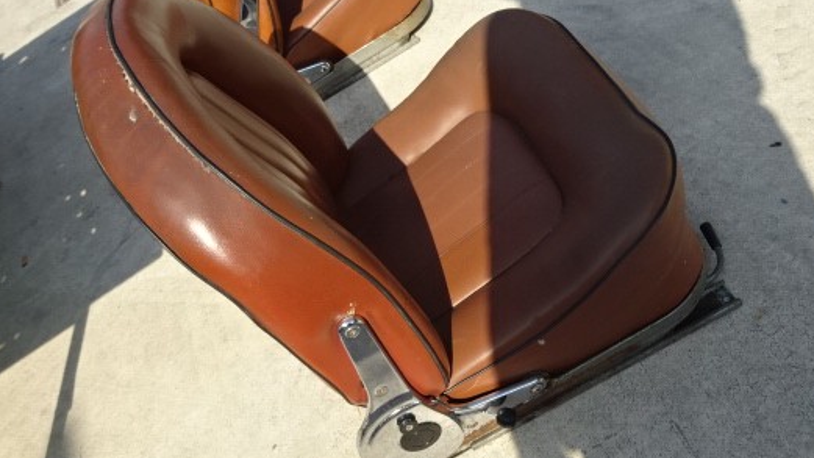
Operator: check: width of the tan leather seat cushion at [521, 202] < 0.2 m? Return JSON.
Robot: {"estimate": false}
Operator: Looking at this photo, what's the depth of the tan leather seat cushion at [521, 202]? Use m. Return JSON.
Robot: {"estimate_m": 1.25}
